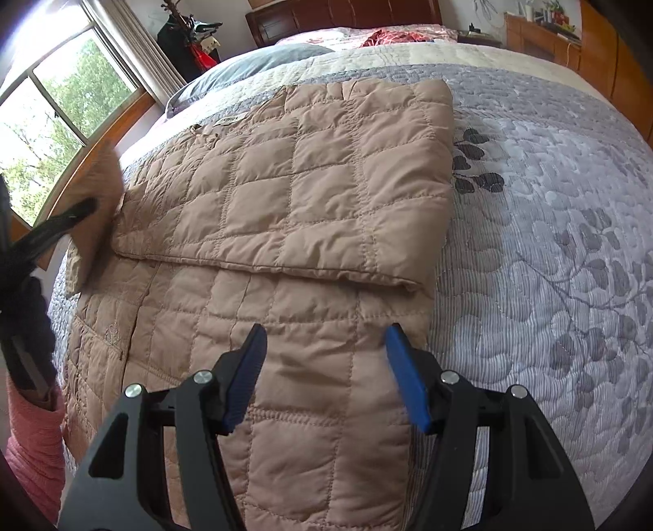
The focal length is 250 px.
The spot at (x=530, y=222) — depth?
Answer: 12.4 cm
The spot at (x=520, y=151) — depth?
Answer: 14.8 cm
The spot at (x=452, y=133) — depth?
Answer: 14.5 cm
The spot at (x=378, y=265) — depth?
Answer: 11.9 cm
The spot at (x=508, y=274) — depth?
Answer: 11.8 cm
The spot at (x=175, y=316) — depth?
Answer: 15.1 cm
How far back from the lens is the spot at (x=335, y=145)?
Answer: 17.4 cm
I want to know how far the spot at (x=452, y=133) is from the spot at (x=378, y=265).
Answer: 11.8 cm
